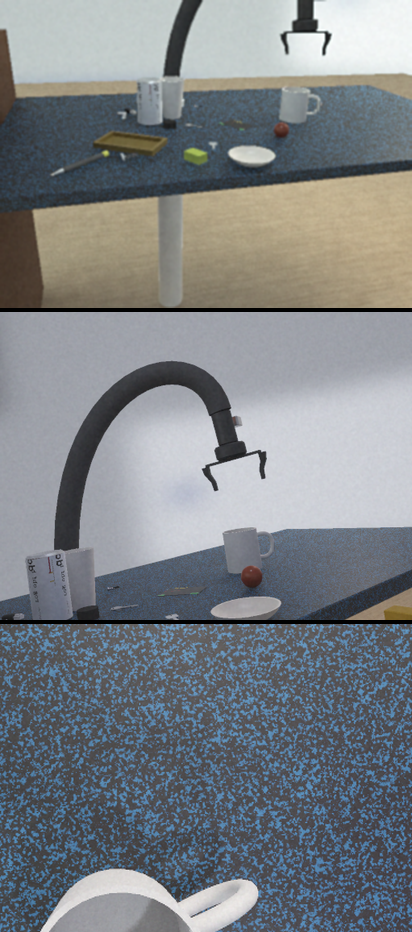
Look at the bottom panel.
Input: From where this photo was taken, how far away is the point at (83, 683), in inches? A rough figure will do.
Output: 13
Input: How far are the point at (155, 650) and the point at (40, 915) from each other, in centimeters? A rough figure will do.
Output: 17
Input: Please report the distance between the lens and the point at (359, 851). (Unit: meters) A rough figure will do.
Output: 0.34
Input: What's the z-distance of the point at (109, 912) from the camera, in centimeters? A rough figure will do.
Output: 31
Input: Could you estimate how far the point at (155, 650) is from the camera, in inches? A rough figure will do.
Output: 13
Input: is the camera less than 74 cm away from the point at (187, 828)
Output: yes
